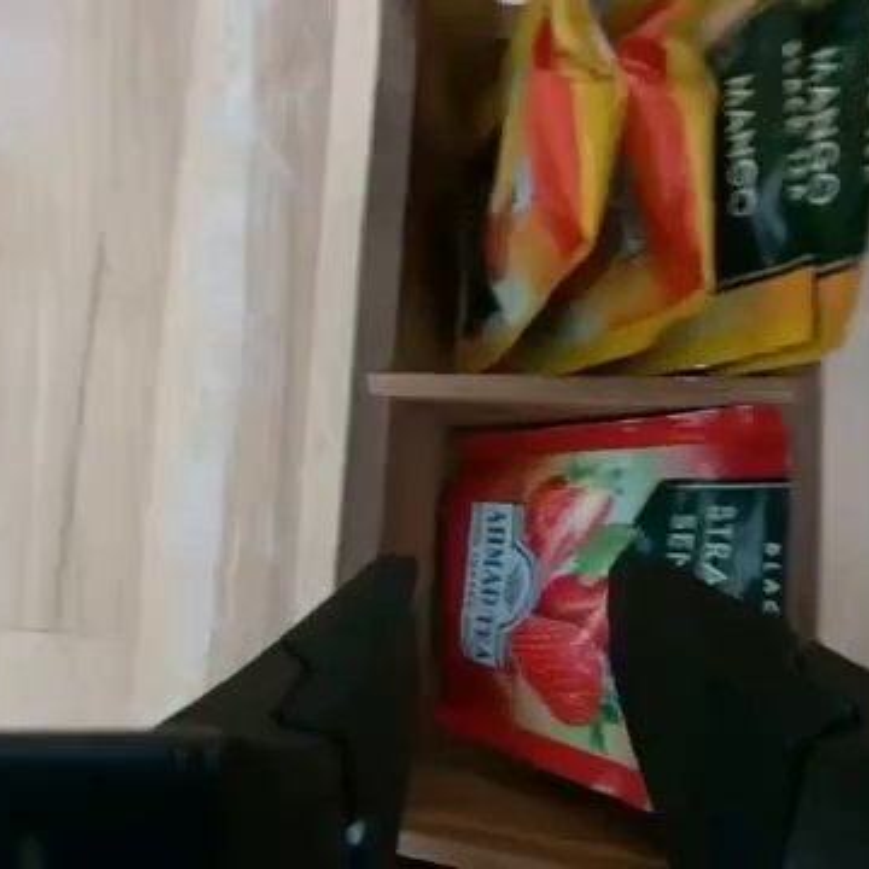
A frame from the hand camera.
How far is the red strawberry sachet seen at (662, 486) from the end effector fingertips?
A: 0.031 m B: 0.018 m
A
